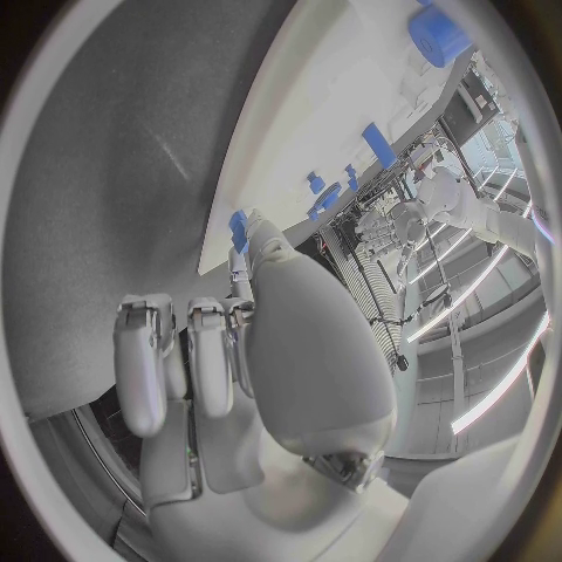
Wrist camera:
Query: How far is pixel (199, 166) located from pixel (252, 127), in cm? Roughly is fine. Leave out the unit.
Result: 3
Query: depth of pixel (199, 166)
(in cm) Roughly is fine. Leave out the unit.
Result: 7
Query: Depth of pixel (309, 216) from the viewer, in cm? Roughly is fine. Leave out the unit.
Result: 31
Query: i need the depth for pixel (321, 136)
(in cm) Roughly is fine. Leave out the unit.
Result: 9
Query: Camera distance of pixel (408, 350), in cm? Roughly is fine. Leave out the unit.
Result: 217
